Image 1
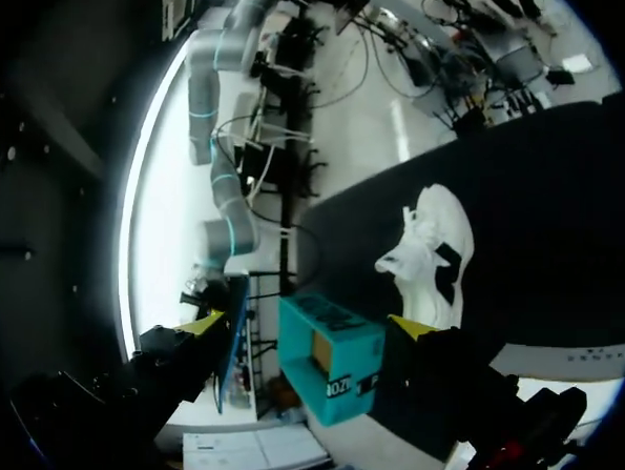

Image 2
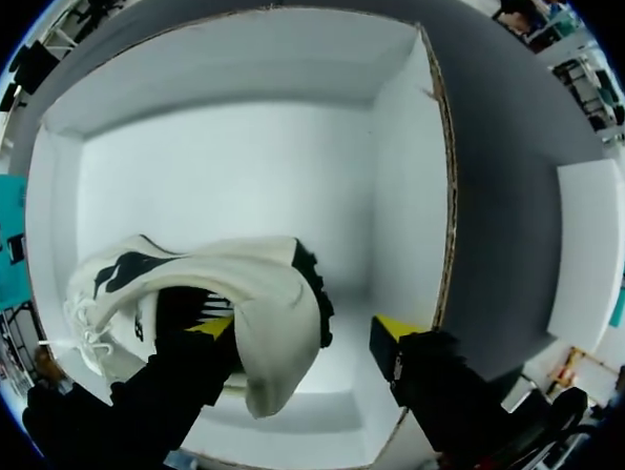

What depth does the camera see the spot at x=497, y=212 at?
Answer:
0.19 m
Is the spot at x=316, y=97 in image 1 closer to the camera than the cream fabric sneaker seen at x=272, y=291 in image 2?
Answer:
nope
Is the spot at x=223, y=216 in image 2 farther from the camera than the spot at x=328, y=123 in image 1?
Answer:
nope
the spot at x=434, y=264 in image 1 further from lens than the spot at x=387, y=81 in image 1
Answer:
nope
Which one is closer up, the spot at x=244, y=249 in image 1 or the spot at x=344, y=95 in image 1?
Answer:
the spot at x=244, y=249 in image 1
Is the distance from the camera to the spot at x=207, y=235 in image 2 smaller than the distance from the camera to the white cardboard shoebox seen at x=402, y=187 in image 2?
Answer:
nope
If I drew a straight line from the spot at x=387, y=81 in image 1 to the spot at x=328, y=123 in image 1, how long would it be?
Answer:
1.07 m
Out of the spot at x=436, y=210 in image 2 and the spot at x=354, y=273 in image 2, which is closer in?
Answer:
the spot at x=436, y=210 in image 2
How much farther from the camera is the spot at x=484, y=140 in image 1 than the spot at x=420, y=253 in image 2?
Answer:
0.18 m
